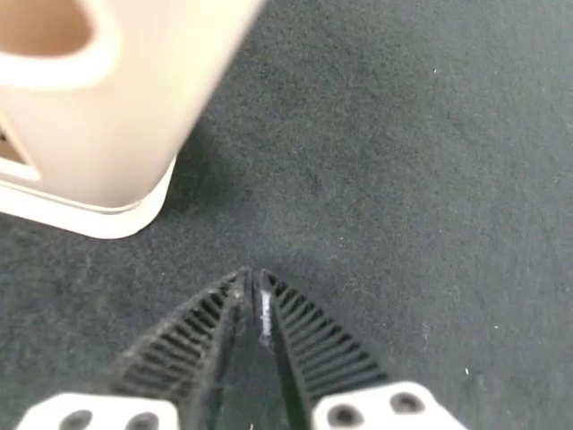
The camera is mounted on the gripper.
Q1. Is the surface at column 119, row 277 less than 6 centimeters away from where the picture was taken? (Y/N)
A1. N

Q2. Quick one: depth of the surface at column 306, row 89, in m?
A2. 0.160 meters

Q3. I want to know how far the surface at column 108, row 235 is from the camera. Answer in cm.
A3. 12.4 centimeters

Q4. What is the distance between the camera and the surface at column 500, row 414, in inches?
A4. 6.4 inches

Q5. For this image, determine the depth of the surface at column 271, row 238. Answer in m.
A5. 0.144 meters

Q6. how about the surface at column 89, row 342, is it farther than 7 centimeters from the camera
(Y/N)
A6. Y

